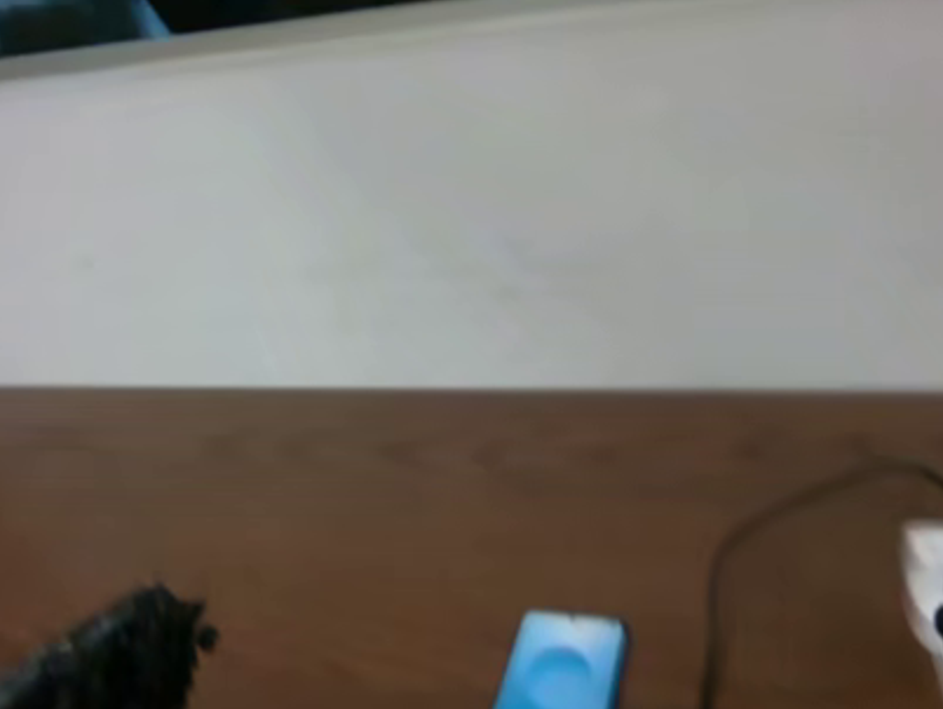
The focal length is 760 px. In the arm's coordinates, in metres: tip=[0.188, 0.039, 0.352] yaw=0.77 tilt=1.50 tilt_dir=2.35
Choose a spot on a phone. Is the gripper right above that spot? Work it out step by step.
Phone: pixel (557, 696)
Going straight down, the gripper lands: below the image
Offset right in the image ~ -0.029 m
Offset up in the image ~ 0.244 m
Image right, in the arm's axes = (cos(yaw), sin(yaw)) = (cos(0.77), sin(0.77)) = (0.718, 0.696)
Image up, in the arm's axes = (-sin(yaw), cos(yaw)) = (-0.696, 0.718)
Move = offset right * image right + offset up * image up = -0.029 * (0.718, 0.696) + 0.244 * (-0.696, 0.718) = (-0.191, 0.155) m
Target = tip + move = (0.188, 0.039) + (-0.191, 0.155) = (-0.003, 0.194) m
Distance to move = sqrt((-0.191)**2 + 0.155**2) = 0.246 m
Lined up (within 0.02 m)? 0.246 >= 0.02, so no
